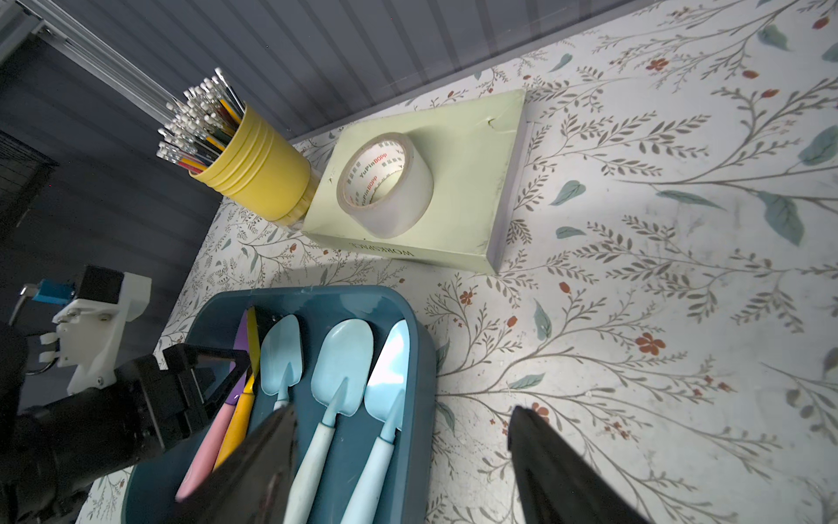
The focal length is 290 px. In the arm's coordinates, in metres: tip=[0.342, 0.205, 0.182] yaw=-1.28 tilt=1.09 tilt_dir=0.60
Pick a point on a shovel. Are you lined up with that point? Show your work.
Shovel: at (341, 368)
Where the gripper would land if it went straight down: (517, 438)
Gap right in the picture ≈ -0.165 m
Gap up in the picture ≈ 0.059 m
Picture right, in the arm's axes = (cos(yaw), sin(yaw)) = (cos(-1.28), sin(-1.28)) = (0.287, -0.958)
Picture up, in the arm's axes = (-sin(yaw), cos(yaw)) = (0.958, 0.287)
Move = gap right · picture right + gap up · picture up = -0.165 · (0.287, -0.958) + 0.059 · (0.958, 0.287) = (0.009, 0.175) m
Goal = tip + move = (0.342, 0.205) + (0.009, 0.175) = (0.351, 0.380) m
Length of the move = √(0.009² + 0.175²) = 0.175 m
Lined up (within 0.02 m)? 0.175 ≥ 0.02, so no
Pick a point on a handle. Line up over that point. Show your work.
Handle: at (303, 488)
Where the gripper would land if it went straight down: (517, 438)
Gap right in the picture ≈ -0.192 m
Gap up in the picture ≈ -0.038 m
Picture right, in the arm's axes = (cos(yaw), sin(yaw)) = (cos(-1.28), sin(-1.28)) = (0.287, -0.958)
Picture up, in the arm's axes = (-sin(yaw), cos(yaw)) = (0.958, 0.287)
Move = gap right · picture right + gap up · picture up = -0.192 · (0.287, -0.958) + (-0.038) · (0.958, 0.287) = (-0.092, 0.173) m
Goal = tip + move = (0.342, 0.205) + (-0.092, 0.173) = (0.250, 0.378) m
Length of the move = √((-0.092)² + 0.173²) = 0.196 m
Lined up before moving (within 0.02 m)? 0.196 ≥ 0.02, so no
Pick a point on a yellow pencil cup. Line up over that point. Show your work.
Yellow pencil cup: at (260, 171)
Where the gripper would land if it went straight down: (517, 438)
Gap right in the picture ≈ -0.247 m
Gap up in the picture ≈ 0.273 m
Picture right, in the arm's axes = (cos(yaw), sin(yaw)) = (cos(-1.28), sin(-1.28)) = (0.287, -0.958)
Picture up, in the arm's axes = (-sin(yaw), cos(yaw)) = (0.958, 0.287)
Move = gap right · picture right + gap up · picture up = -0.247 · (0.287, -0.958) + 0.273 · (0.958, 0.287) = (0.191, 0.315) m
Goal = tip + move = (0.342, 0.205) + (0.191, 0.315) = (0.533, 0.520) m
Length of the move = √(0.191² + 0.315²) = 0.368 m
Lined up before moving (within 0.02 m)? 0.368 ≥ 0.02, so no
